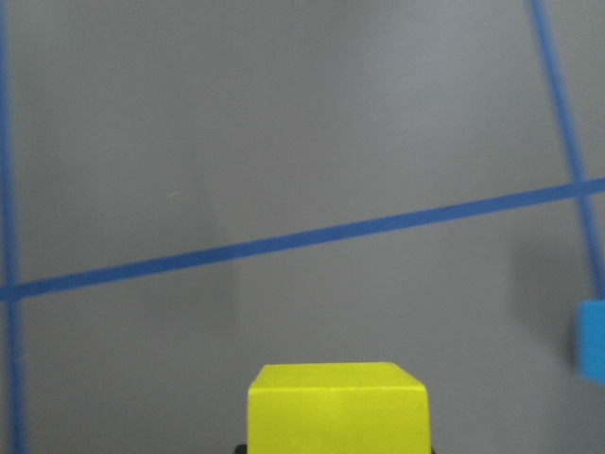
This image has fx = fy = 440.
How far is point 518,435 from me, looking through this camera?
11.5 inches
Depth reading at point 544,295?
11.9 inches
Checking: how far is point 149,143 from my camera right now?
12.3 inches
